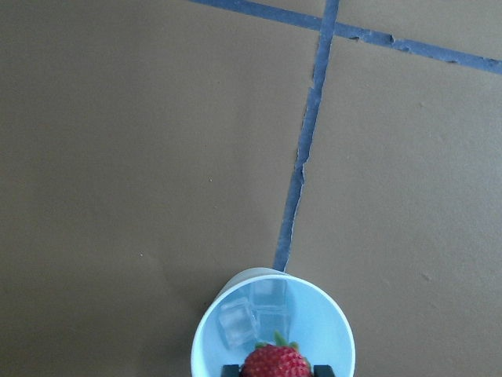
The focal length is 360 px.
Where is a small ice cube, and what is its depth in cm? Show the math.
Position in the image: (238, 321)
Edges: (231, 302), (245, 342)
Span in pixels = √((245 − 231)² + (342 − 302)²) = 42 px
Real span ≈ 2.8 cm
Distance = focal length × real span / span in pixels = 360 × 2.8 / 42 = 24.0 cm
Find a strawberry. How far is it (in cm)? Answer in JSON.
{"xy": [279, 360], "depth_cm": 14.7}
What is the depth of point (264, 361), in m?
0.148
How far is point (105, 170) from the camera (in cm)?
24.9
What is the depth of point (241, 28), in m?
0.259
